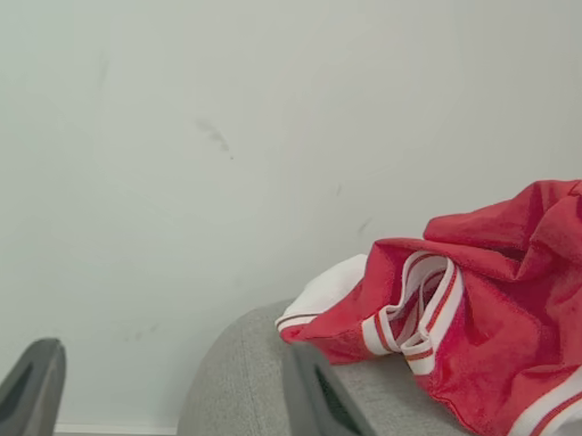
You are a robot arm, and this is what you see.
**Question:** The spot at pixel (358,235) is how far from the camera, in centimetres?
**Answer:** 60.3 cm

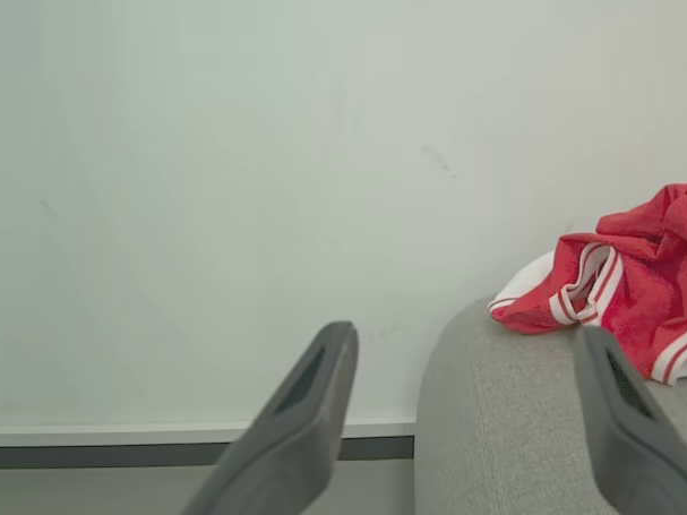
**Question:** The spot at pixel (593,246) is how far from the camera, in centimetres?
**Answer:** 41.2 cm

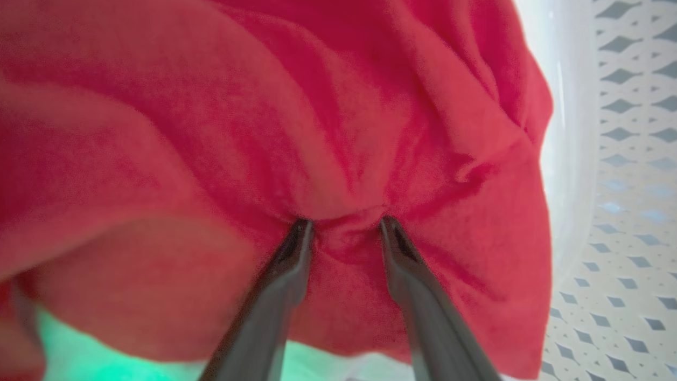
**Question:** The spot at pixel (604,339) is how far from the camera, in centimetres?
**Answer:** 10.2 cm

